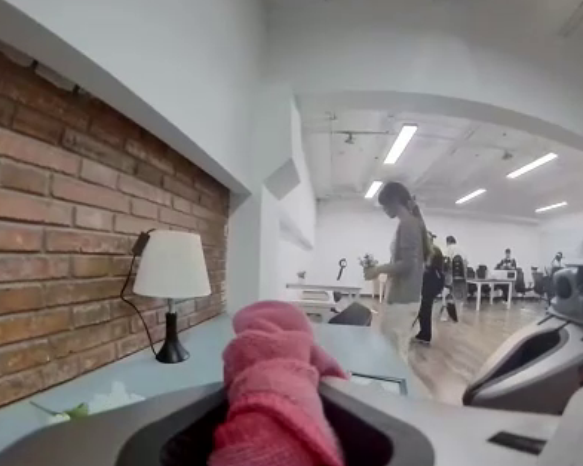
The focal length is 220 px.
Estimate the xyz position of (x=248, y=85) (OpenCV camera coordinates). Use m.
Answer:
(-0.215, -0.817, 1.127)

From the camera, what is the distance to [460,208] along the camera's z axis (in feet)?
15.865

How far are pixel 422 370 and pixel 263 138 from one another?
2.370m

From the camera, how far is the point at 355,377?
1.563ft

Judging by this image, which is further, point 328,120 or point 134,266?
point 328,120

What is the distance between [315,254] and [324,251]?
0.679ft

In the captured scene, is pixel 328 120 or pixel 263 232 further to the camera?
pixel 328 120

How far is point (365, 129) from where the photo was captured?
3.196 m

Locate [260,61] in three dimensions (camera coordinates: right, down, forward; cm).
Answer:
(-17.6, -114.6, 132.3)

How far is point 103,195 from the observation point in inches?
17.75

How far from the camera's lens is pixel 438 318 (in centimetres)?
384.6

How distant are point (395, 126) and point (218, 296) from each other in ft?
10.814

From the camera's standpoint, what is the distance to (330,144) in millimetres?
3693

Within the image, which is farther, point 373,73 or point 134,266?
point 373,73

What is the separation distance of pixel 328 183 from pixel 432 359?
4.170 meters

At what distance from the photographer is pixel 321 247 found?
4.993 m

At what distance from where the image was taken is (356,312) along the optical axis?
115.4 cm
